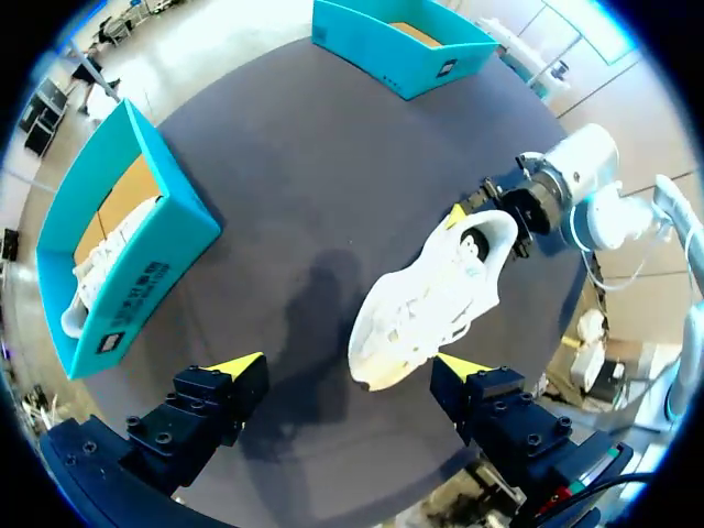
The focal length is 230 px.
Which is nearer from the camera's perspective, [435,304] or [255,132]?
[435,304]

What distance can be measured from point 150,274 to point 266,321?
0.174 meters

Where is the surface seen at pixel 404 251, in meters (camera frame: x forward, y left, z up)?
(0.332, -0.079, 0.026)

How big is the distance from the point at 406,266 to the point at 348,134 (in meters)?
0.234

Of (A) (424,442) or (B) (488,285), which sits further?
(A) (424,442)

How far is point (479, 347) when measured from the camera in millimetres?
336

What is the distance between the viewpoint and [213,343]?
0.286 meters

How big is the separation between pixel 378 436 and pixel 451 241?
31.4cm

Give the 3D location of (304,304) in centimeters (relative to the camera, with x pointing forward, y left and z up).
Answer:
(30.8, 6.2, -4.7)

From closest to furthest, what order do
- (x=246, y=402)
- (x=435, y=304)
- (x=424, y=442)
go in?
(x=246, y=402) → (x=435, y=304) → (x=424, y=442)

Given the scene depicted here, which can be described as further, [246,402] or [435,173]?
[435,173]

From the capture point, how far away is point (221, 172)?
306mm

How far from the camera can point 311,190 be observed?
0.322m

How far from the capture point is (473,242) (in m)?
0.306

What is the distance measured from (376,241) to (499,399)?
28.2 centimetres

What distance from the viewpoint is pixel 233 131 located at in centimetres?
31.3

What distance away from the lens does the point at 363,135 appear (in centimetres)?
34.1

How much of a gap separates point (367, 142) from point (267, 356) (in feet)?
1.191

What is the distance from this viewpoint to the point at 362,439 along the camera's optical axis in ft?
0.982

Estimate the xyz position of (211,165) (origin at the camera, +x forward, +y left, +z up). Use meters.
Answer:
(0.304, 0.227, 0.170)

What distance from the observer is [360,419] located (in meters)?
0.302

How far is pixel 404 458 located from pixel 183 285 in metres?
0.467

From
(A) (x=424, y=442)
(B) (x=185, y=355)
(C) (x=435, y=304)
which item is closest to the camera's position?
(C) (x=435, y=304)
